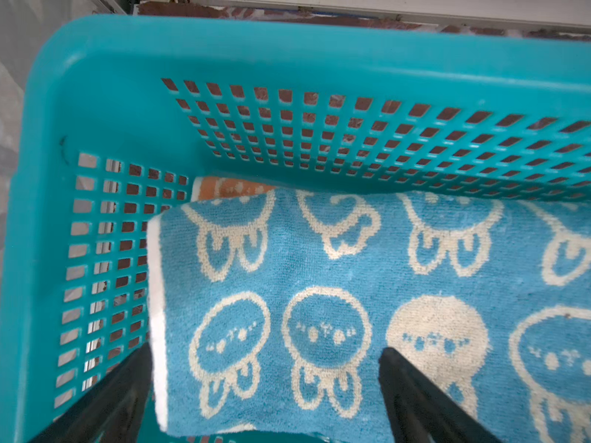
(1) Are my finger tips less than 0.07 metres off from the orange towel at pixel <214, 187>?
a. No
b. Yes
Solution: a
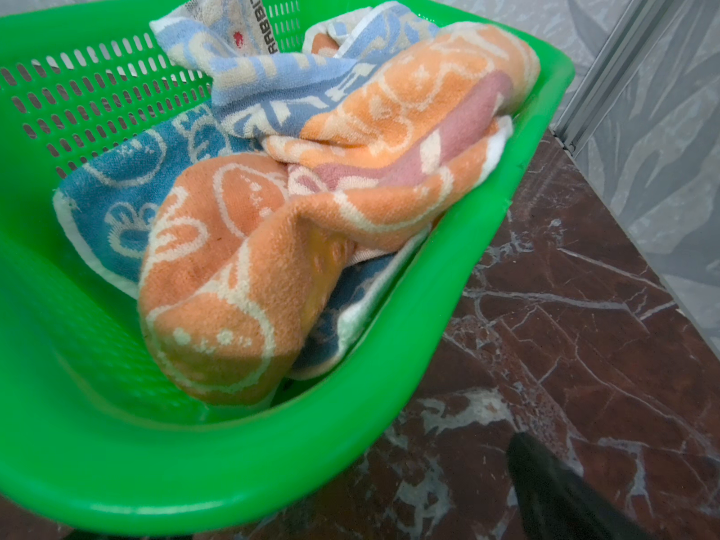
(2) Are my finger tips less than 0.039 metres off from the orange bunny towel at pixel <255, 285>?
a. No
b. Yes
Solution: a
